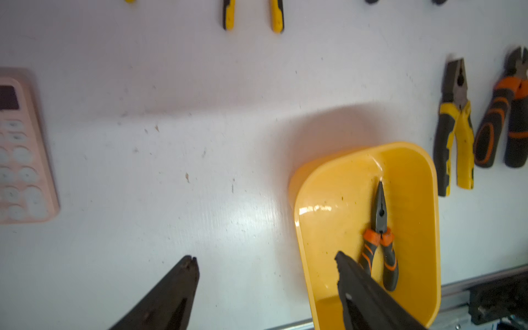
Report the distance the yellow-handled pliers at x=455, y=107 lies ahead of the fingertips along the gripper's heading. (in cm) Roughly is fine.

19 cm

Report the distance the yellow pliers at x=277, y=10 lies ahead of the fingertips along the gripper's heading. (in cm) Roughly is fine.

19 cm

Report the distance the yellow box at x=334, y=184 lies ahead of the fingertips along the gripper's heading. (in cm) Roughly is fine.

15 cm

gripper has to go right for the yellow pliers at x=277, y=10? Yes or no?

Yes

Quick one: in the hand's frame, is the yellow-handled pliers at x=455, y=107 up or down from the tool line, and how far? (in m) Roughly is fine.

0.04 m up

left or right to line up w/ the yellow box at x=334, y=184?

Right

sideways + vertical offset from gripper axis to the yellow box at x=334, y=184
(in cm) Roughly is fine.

10 cm right; 5 cm down

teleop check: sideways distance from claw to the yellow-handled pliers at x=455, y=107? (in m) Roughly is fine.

0.26 m right

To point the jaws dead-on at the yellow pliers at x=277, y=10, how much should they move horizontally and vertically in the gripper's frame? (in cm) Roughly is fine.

1 cm right; 14 cm up

